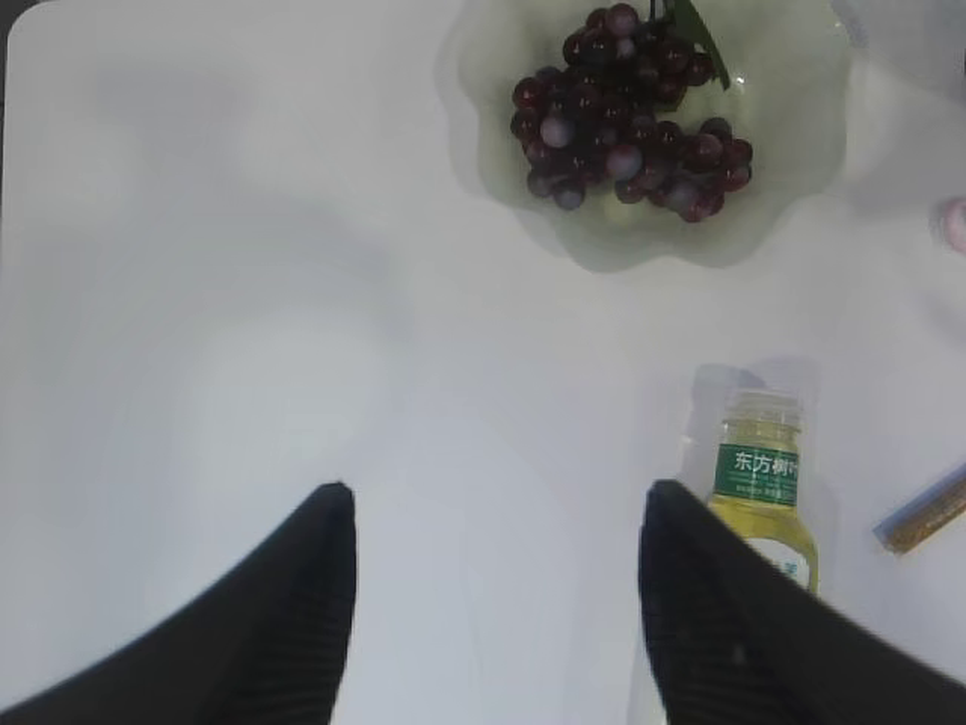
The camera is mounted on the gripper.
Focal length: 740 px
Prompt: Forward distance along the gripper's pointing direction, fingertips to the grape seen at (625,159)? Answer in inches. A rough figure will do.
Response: The grape seen at (625,159) is 11 inches ahead.

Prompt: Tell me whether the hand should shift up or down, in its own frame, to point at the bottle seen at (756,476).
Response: Go down.

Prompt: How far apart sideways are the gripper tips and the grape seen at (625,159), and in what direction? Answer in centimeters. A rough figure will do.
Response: It's 7 centimeters right.

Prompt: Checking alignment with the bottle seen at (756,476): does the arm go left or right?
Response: Going by the photo, right.

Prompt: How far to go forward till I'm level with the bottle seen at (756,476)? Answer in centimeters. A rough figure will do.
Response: 23 centimeters forward.

